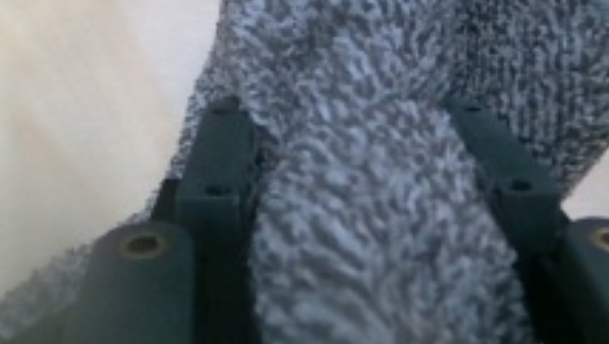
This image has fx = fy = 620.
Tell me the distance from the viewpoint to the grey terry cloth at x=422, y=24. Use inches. That's 3.7 inches.
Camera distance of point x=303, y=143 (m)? Depth: 0.081 meters.
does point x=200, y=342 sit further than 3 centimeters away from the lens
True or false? true
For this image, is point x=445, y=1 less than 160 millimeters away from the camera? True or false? true
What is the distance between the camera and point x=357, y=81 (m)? 0.087 meters, roughly.
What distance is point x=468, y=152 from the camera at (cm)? I'd estimate 8.3 centimeters.
